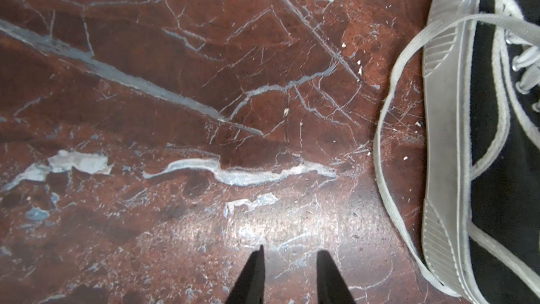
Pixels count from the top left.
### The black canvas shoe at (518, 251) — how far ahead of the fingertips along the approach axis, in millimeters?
23

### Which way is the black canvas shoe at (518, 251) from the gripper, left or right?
right

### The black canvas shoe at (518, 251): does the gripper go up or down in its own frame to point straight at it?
down

